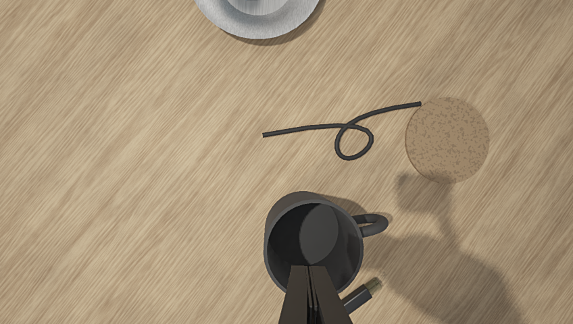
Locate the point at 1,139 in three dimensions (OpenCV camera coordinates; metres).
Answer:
(-0.301, -0.024, 0.279)

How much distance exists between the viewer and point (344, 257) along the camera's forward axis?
258 mm

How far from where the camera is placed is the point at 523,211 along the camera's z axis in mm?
317

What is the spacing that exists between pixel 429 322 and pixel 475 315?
5.6 centimetres

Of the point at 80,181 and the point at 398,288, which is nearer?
the point at 80,181

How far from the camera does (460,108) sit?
1.014 feet

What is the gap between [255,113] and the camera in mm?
297

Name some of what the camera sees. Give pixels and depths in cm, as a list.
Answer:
- plug (361, 295): 29.0 cm
- coaster (446, 140): 30.7 cm
- mug (315, 238): 29.6 cm

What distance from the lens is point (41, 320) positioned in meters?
0.279

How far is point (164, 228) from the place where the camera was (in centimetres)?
28.9

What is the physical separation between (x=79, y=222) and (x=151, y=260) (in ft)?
0.283

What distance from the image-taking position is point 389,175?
30.6 centimetres

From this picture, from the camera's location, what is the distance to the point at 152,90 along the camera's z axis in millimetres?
290

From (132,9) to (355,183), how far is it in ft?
1.029

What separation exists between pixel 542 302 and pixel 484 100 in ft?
0.822

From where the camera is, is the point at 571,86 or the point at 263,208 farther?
the point at 571,86

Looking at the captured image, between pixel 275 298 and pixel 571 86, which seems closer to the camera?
pixel 275 298

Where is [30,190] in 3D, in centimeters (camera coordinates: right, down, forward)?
(-27.2, 3.0, 28.1)
